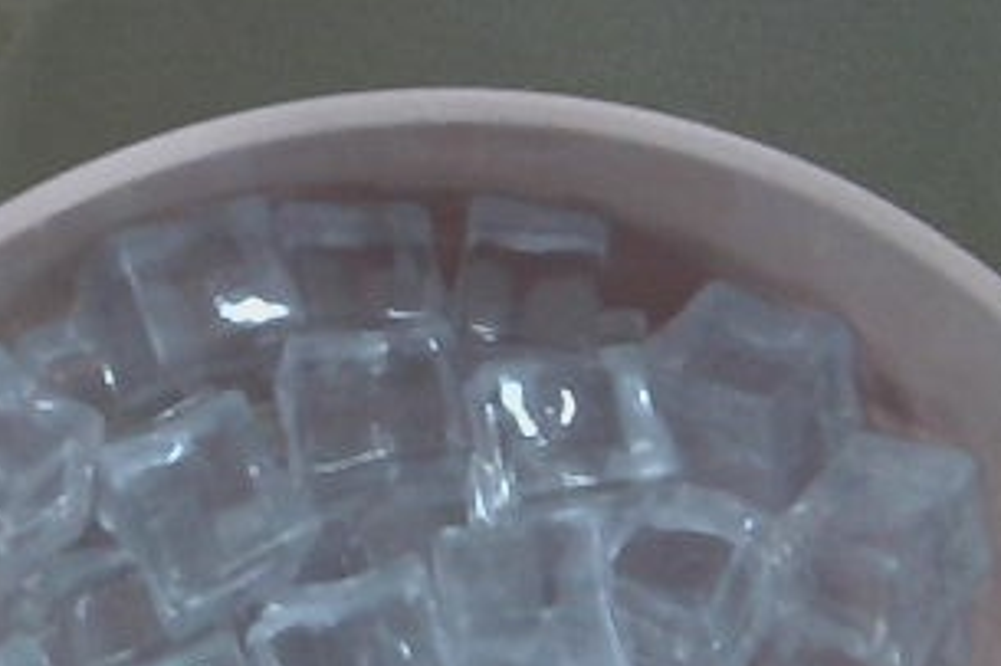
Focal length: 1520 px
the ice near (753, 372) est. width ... 1 inch.
